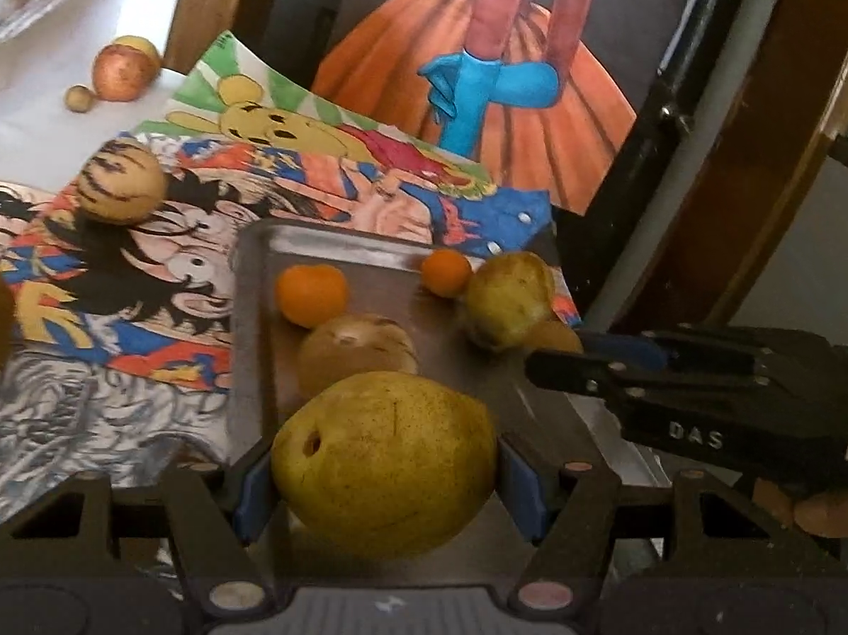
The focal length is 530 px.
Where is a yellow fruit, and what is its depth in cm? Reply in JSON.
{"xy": [385, 465], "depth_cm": 11.4}
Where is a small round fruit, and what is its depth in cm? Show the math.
Position in the image: (309, 292)
Endpoints: (275, 298), (348, 295)
Span in the image = √((348 - 275)² + (298 - 295)²) = 73 px
Actual span ≈ 3.6 cm
Distance = focal length · actual span / span in the image = 530 · 3.6 / 73 = 26.1 cm
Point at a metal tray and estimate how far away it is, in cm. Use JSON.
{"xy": [487, 554], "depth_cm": 18.5}
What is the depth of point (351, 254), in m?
0.337
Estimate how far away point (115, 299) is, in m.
0.229
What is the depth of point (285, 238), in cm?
32.0
